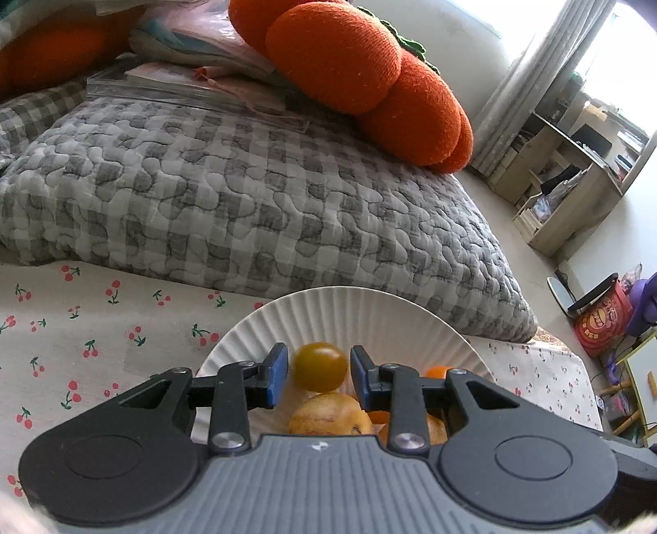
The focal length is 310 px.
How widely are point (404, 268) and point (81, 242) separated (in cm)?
24.7

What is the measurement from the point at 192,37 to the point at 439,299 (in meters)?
0.420

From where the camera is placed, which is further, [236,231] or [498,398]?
[236,231]

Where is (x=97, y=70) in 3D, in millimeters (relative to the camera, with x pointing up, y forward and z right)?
(305, 272, -321)

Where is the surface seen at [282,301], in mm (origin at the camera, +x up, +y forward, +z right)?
(-12, 177, -21)

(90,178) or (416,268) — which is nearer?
(90,178)

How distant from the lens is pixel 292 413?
6.25 inches

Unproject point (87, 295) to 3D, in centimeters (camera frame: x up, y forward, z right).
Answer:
(-1.0, 16.7, -16.0)

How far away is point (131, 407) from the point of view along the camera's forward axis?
0.071 metres

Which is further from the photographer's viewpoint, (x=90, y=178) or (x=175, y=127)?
(x=175, y=127)

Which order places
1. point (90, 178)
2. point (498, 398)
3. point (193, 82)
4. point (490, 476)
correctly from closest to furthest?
point (490, 476) < point (498, 398) < point (90, 178) < point (193, 82)

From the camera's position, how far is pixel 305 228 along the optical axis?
0.699 feet

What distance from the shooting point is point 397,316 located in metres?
0.208

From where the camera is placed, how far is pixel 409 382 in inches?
3.52

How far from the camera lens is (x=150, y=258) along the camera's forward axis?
18.9 centimetres

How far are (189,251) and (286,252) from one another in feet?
0.222

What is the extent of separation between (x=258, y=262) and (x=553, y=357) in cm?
40.5

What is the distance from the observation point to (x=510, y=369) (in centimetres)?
27.5

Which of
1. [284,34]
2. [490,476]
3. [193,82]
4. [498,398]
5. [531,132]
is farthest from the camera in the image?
[531,132]

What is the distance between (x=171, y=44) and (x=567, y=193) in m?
1.907

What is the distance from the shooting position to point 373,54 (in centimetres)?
21.2

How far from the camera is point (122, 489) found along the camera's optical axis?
0.039m
